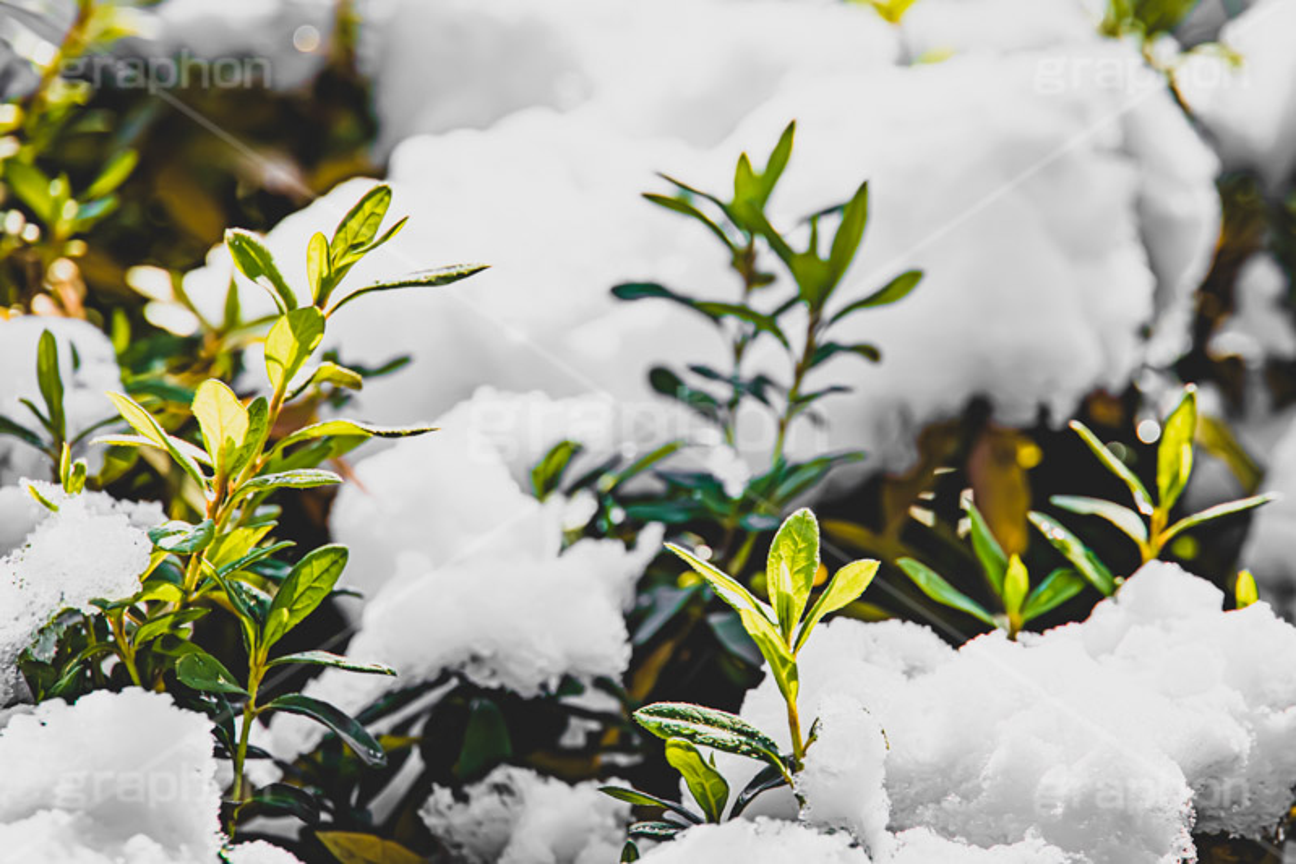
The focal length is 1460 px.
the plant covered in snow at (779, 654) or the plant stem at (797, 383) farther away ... the plant stem
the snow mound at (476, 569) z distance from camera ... 328 mm
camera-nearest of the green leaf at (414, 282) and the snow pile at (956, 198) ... the green leaf
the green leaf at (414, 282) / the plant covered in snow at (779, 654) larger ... the plant covered in snow
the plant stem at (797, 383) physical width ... 3 mm
